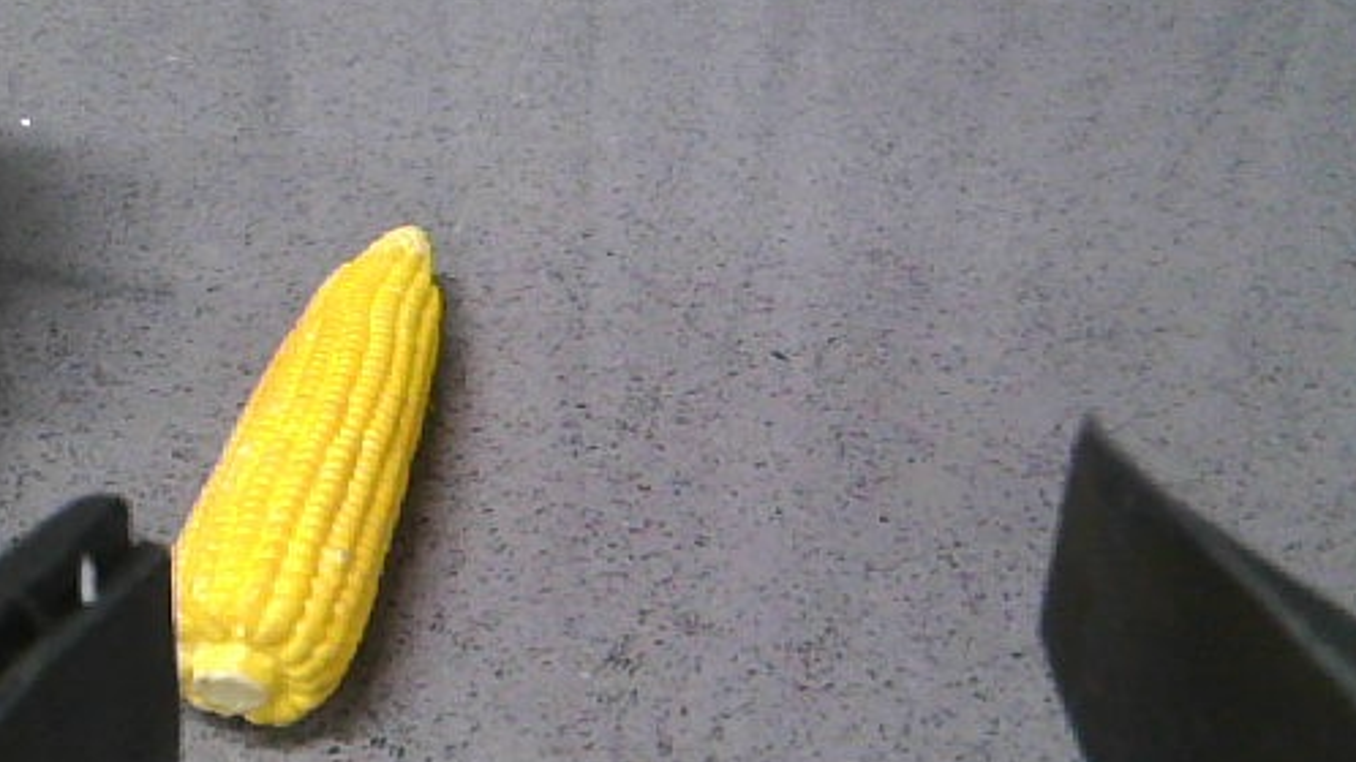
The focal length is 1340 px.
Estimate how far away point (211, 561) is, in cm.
31.7
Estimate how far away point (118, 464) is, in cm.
40.4
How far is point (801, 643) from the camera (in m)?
0.36
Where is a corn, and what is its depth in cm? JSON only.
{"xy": [279, 551], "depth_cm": 31.8}
